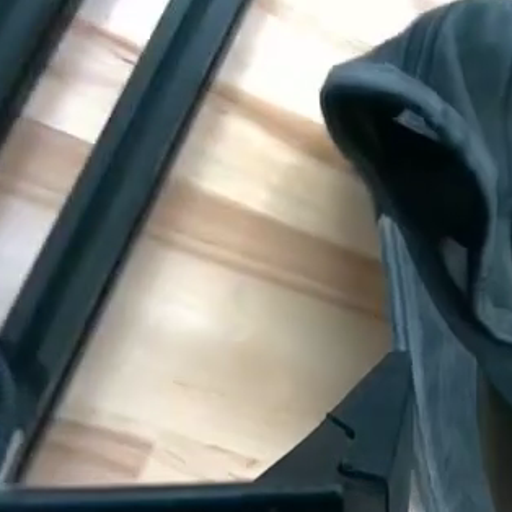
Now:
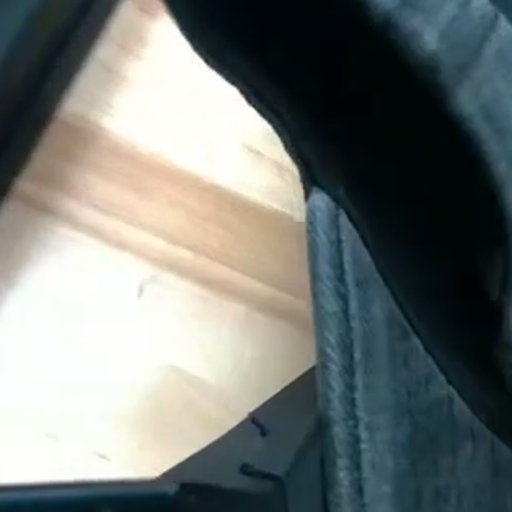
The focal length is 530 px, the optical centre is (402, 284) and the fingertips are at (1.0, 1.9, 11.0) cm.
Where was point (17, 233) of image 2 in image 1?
[148, 258]
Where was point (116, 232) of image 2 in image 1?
[217, 254]
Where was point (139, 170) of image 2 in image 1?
[228, 214]
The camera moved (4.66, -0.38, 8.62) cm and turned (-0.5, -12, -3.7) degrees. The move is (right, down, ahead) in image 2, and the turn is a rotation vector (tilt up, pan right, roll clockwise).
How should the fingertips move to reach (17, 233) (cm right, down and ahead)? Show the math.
Match in image 1: (148, 258)
Lens distortion: small
Without the rotation = (148, 258) rotated by (0.5, 12, 3.7) degrees = (276, 244)
Disparity in x = 276 - 17 = 259 px
Pixels from centre = 276 - 402 = -126 px
Depth = (focal length × move right - pixels from centre × move ahead) / disparity = (530 × 4.66 - (-126) × 8.62) / 259 = (2469.8 - (-1086.12)) / 259 = 3555.92 / 259 = 13.7 cm
Right of the camera = (x - centre x) × depth / focal length = (17 - 402) × 13.7 / 530 = -10.0 cm
Down from the camera = (y - centre y) × depth / focal length = (233 - 284) × 13.7 / 530 = -1.3 cm
From the fingertips = (right, down, depth) - fingertips = (-10.0, -1.3, 13.7) - (1.0, 1.9, 11.0) = (-11.0, -3.2, 2.7) cm
Is that point where the fingertips would close? no
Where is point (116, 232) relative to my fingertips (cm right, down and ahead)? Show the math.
Match in image 1: (217, 254)
Lens distortion: small
Without the rotation = (217, 254) rotated by (0.5, 12, 3.7) degrees = (337, 243)
Disparity in x = 337 - 116 = 221 px
Pixels from centre = 337 - 402 = -65 px
Depth = (focal length × move right - pixels from centre × move ahead) / disparity = (530 × 4.66 - (-65) × 8.62) / 221 = (2469.8 - (-560.3)) / 221 = 3030.1 / 221 = 13.7 cm
Right of the camera = (x - centre x) × depth / focal length = (116 - 402) × 13.7 / 530 = -7.4 cm
Down from the camera = (y - centre y) × depth / focal length = (232 - 284) × 13.7 / 530 = -1.3 cm
From the fingertips = (right, down, depth) - fingertips = (-7.4, -1.3, 13.7) - (1.0, 1.9, 11.0) = (-8.4, -3.2, 2.7) cm
Is that point where the fingertips would close? no
